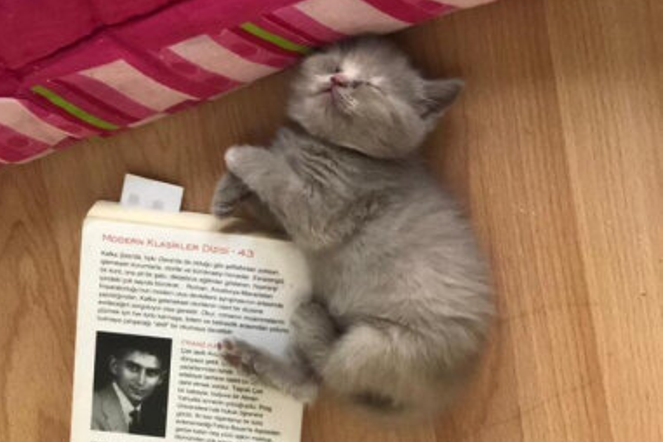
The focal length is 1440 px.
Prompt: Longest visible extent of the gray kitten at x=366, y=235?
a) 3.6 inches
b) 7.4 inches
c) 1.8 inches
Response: b

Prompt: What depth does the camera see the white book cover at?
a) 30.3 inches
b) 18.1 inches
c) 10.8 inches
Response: a

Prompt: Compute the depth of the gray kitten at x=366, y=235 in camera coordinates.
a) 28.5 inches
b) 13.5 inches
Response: a

